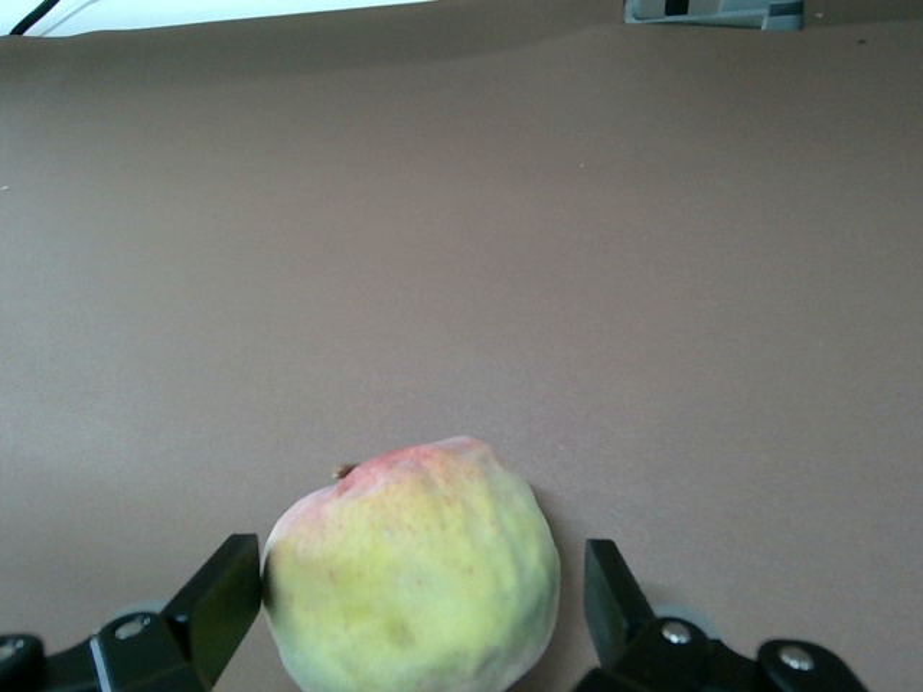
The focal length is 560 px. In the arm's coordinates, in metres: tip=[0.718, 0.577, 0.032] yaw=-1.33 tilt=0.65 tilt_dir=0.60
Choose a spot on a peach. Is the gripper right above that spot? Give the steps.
Peach: at (413, 578)
Spot straight below the gripper: (428, 551)
Gap right in the image ≈ 0.008 m (as if seen from straight overhead; perspective puts the point's pixel left of the landing spot)
Gap up in the image ≈ -0.010 m
Image right, in the arm's axes = (cos(yaw), sin(yaw)) = (cos(-1.33), sin(-1.33)) = (0.238, -0.971)
Image up, in the arm's axes = (-sin(yaw), cos(yaw)) = (0.971, 0.238)
Move = gap right × image right + gap up × image up = 0.008 × (0.238, -0.971) + (-0.010) × (0.971, 0.238) = (-0.008, -0.010) m
New position = tip + move = (0.718, 0.577) + (-0.008, -0.010) = (0.710, 0.567) m
Distance to move = √((-0.008)² + (-0.010)²) = 0.013 m
Lined up (within 0.02 m)? 0.013 < 0.02, so yes
